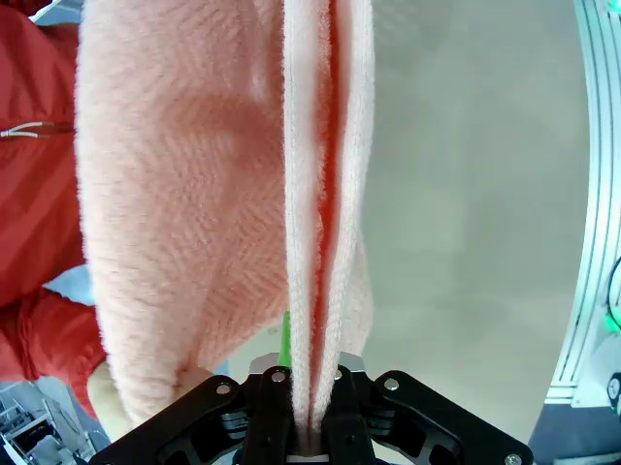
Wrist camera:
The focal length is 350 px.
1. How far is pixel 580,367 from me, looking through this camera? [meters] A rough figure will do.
0.55 m.
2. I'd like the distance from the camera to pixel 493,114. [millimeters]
421 mm.
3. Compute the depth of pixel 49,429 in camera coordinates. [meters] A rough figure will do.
3.08 m.
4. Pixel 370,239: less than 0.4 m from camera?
No.
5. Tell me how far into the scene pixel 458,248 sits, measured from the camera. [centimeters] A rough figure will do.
47 cm.
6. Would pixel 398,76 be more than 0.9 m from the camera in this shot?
No.
